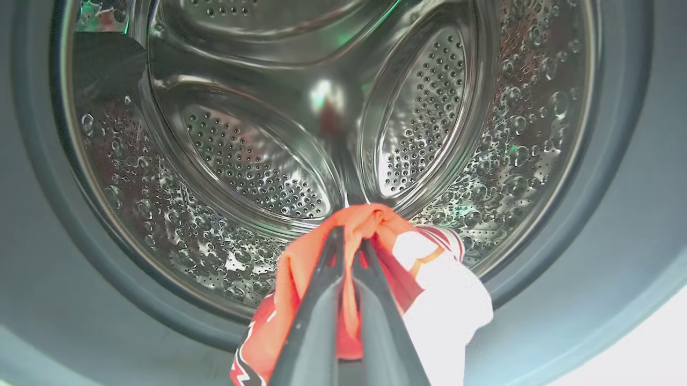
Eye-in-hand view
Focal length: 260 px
What's the range from the camera to the surface at [618, 275]? Answer: Roughly 120 millimetres.
What's the range from the camera to the surface at [615, 249]? Answer: Roughly 123 millimetres.
What's the range from the camera to the surface at [582, 306]? Answer: Roughly 130 millimetres.
What's the range from the camera to the surface at [600, 320]? Answer: Roughly 122 millimetres.
What's the range from the camera to the surface at [603, 321]? Answer: Roughly 121 millimetres.
How far are the surface at [603, 321] and the surface at [615, 249] from each other? Answer: Roughly 36 millimetres.
